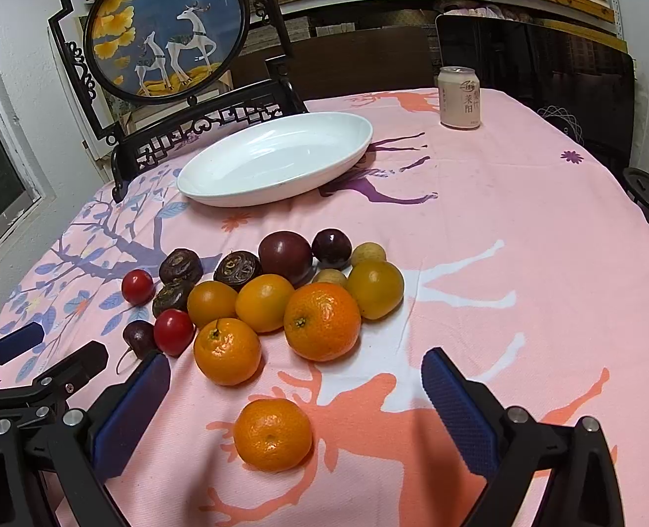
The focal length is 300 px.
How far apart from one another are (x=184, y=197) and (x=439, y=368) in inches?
14.57

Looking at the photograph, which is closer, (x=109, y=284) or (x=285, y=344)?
(x=285, y=344)

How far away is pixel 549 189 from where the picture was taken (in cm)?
24.7

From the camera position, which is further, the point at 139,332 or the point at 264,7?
the point at 264,7

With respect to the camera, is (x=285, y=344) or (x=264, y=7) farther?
(x=264, y=7)

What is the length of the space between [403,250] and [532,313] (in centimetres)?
10.9

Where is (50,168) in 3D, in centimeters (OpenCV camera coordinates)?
(-118.2, -42.4, 86.8)

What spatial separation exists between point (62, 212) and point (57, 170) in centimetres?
19.6

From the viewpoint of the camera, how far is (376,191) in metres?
0.30

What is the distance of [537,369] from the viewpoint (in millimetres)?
136

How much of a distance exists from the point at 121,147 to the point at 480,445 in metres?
0.64

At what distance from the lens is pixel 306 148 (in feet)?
1.30

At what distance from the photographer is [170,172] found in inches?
17.89

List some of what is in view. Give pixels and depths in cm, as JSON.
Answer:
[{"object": "drink can", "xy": [460, 97], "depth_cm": 35.1}]

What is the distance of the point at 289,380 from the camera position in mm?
167

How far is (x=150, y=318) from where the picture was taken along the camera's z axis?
0.731ft

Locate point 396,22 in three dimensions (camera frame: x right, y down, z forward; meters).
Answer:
(0.310, -0.947, 0.898)

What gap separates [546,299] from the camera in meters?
0.17
